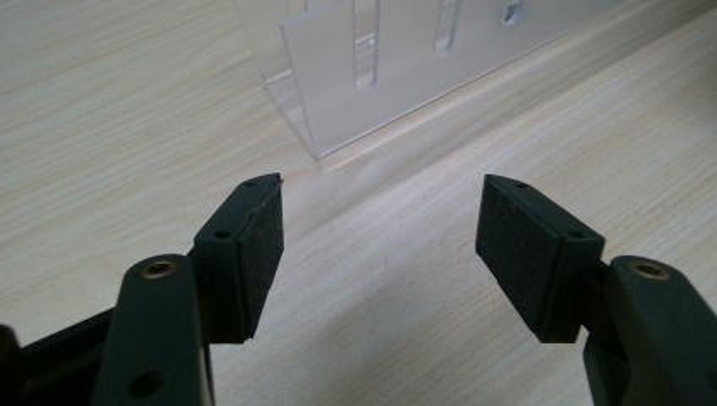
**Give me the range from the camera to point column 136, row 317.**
The camera is 5.9 cm from point column 136, row 317.

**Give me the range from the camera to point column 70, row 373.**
The camera is 6.1 cm from point column 70, row 373.

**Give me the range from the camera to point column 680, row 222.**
The camera is 14.2 cm from point column 680, row 222.

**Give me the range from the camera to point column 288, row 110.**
The camera is 18.7 cm from point column 288, row 110.

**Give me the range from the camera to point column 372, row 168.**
The camera is 16.6 cm from point column 372, row 168.

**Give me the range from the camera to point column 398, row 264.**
The camera is 14.2 cm from point column 398, row 264.

